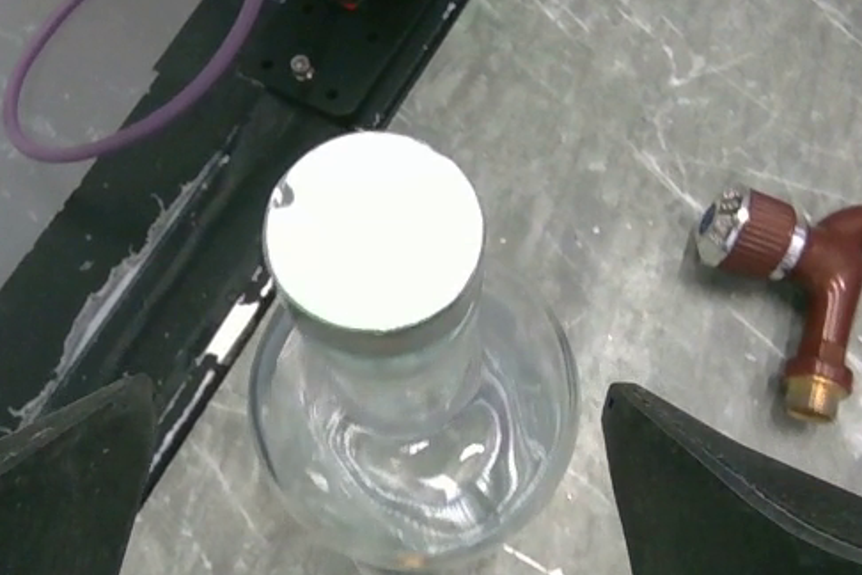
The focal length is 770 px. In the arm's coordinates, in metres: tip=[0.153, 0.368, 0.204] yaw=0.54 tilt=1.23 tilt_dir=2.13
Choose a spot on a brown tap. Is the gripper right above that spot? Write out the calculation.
Brown tap: at (758, 242)
Going straight down, the gripper lands at: (374, 401)
Offset right in the picture ≈ 0.145 m
Offset up in the picture ≈ 0.104 m
Picture right, in the arm's axes = (cos(yaw), sin(yaw)) = (cos(0.54), sin(0.54)) = (0.858, 0.514)
Picture up, in the arm's axes = (-sin(yaw), cos(yaw)) = (-0.514, 0.858)
Move = offset right × picture right + offset up × picture up = 0.145 × (0.858, 0.514) + 0.104 × (-0.514, 0.858) = (0.071, 0.164) m
Target = tip + move = (0.153, 0.368) + (0.071, 0.164) = (0.224, 0.532) m
Length of the move = √(0.071² + 0.164²) = 0.179 m
Lined up (within 0.02 m)? 0.179 ≥ 0.02, so no
